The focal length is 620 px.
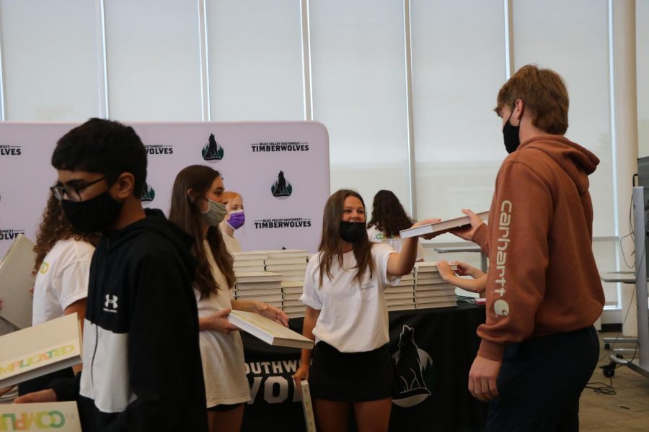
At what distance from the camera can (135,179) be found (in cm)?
136

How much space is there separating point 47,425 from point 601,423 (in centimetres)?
392

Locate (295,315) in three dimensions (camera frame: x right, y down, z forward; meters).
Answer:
(-0.16, 0.55, 3.46)

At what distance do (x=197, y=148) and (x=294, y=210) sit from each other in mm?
998

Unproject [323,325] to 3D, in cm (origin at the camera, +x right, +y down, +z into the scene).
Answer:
(0, 50, 286)

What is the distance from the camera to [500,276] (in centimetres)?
159

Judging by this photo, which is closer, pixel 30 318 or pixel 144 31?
pixel 30 318

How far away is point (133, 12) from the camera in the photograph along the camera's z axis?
7.56m

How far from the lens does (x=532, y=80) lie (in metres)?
1.76

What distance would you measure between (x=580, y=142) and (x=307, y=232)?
14.4 feet

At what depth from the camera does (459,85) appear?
8047 mm

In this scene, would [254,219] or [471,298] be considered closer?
[471,298]

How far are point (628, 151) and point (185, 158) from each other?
551 cm

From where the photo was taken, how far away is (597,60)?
816cm

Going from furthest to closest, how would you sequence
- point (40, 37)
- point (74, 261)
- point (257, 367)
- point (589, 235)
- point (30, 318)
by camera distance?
1. point (40, 37)
2. point (257, 367)
3. point (30, 318)
4. point (74, 261)
5. point (589, 235)

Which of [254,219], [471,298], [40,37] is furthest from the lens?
[40,37]

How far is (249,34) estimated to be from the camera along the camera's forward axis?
306 inches

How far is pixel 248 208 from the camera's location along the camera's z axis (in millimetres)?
5441

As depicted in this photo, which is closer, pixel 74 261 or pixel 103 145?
pixel 103 145

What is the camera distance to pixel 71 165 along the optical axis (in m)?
1.30

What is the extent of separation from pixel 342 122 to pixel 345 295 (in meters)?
5.35

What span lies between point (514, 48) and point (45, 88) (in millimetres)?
5861

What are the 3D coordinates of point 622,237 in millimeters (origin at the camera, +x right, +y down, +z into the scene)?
(3697, 273, 7707)
